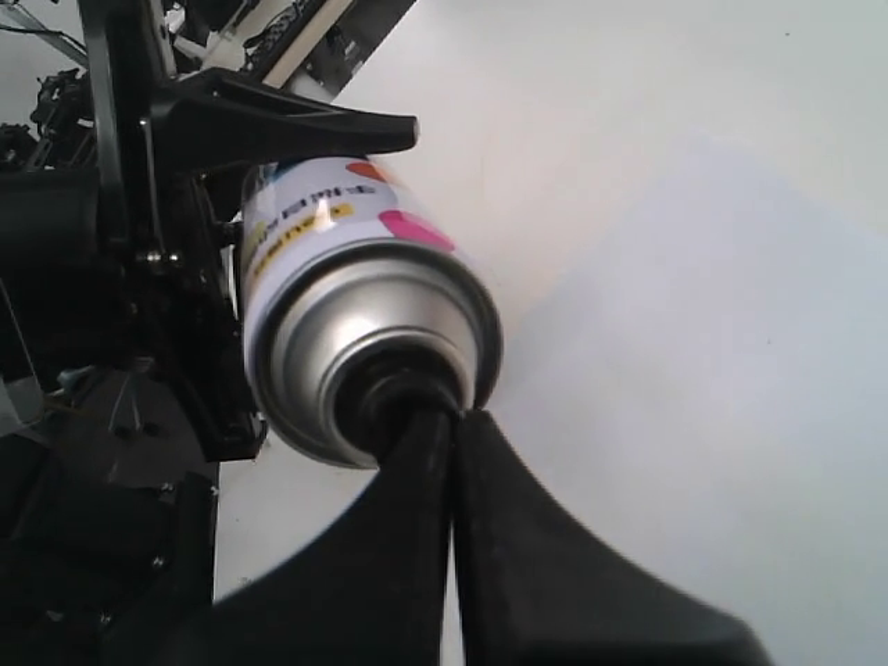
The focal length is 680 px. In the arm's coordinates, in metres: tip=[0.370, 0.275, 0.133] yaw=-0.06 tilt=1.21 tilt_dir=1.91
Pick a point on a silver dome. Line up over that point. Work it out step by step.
Silver dome: pixel (389, 382)
Where the gripper would land: (805, 655)
Gap right in the image ≈ -0.004 m
Gap up in the image ≈ 0.020 m
Image right, in the arm's axes = (cos(yaw), sin(yaw)) = (cos(-0.06), sin(-0.06)) = (0.998, -0.060)
Image up, in the arm's axes = (-sin(yaw), cos(yaw)) = (0.060, 0.998)
Move = gap right × image right + gap up × image up = -0.004 × (0.998, -0.060) + 0.020 × (0.060, 0.998) = (-0.003, 0.020) m
Target = tip + move = (0.370, 0.275) + (-0.003, 0.020) = (0.367, 0.295) m
Distance to move = √((-0.003)² + 0.020²) = 0.02022 m
Lined up before the move (within 0.02 m)? 0.02022 ≥ 0.02, so no
